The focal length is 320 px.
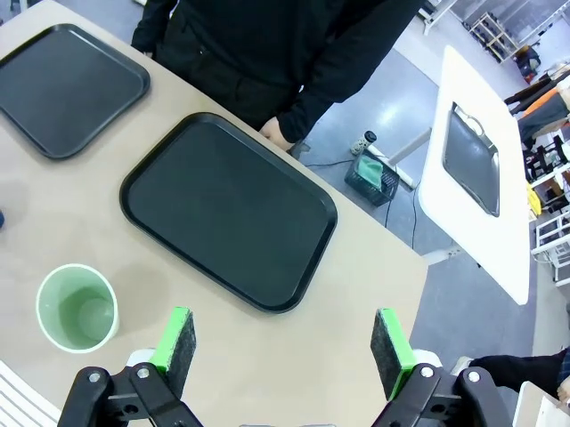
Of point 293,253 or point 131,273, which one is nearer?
point 131,273

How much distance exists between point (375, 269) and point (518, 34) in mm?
5889

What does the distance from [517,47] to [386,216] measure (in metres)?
4.810

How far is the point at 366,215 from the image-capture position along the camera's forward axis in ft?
2.156

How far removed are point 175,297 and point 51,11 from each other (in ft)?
2.510

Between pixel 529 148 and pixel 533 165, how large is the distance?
0.986ft

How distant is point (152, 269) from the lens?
0.451 metres

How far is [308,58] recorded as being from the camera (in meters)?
0.539

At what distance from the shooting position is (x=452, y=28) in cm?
394.3

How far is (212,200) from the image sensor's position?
1.728 feet

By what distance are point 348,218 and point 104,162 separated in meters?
0.467

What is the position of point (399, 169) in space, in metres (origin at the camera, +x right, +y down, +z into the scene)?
(0.752, -0.343, 2.030)

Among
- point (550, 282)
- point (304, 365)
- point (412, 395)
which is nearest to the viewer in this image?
point (412, 395)

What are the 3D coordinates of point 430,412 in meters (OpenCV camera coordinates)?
(0.046, 0.062, 0.083)

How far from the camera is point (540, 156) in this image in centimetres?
299.6

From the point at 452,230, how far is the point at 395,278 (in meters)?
0.285

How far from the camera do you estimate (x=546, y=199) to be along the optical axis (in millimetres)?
3159

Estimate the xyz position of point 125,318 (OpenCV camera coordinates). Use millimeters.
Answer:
(-232, 140, 409)

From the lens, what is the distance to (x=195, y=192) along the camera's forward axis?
1.700 feet

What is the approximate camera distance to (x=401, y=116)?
2328 mm

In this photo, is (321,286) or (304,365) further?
(321,286)

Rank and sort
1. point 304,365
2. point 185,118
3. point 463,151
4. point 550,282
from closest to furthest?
point 304,365, point 185,118, point 463,151, point 550,282

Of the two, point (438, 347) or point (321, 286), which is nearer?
point (321, 286)
